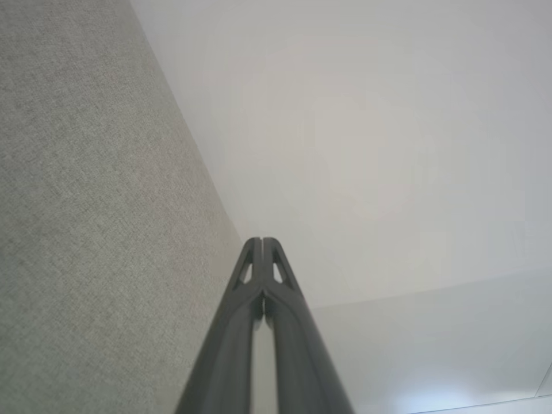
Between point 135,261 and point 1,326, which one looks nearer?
point 1,326

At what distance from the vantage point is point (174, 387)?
0.229m

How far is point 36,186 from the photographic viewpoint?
153mm

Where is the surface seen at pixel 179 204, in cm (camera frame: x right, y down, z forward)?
(-10.4, -0.3, 30.0)

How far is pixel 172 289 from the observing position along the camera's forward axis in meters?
0.251

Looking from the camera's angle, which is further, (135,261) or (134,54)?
(134,54)

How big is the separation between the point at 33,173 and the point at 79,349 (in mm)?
106

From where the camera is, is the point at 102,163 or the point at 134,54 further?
the point at 134,54

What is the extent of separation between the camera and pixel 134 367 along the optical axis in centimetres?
19.5

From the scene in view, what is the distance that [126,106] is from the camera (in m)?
0.252

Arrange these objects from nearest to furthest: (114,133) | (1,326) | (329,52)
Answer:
1. (1,326)
2. (114,133)
3. (329,52)

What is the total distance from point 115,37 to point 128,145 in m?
0.121

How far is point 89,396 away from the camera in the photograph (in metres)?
0.161

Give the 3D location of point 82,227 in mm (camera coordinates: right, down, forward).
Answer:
(-125, 14, 177)

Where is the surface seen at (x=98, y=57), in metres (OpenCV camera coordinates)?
(-0.153, -0.129, 0.229)

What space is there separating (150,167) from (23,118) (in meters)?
0.115

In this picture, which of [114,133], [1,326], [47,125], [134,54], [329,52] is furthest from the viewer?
[329,52]

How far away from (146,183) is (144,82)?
0.417 feet

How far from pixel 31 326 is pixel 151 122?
0.699 ft

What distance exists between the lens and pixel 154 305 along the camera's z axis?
0.225m

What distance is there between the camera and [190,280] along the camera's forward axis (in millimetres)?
282

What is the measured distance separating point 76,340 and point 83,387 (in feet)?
0.092

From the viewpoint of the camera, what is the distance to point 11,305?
131 mm
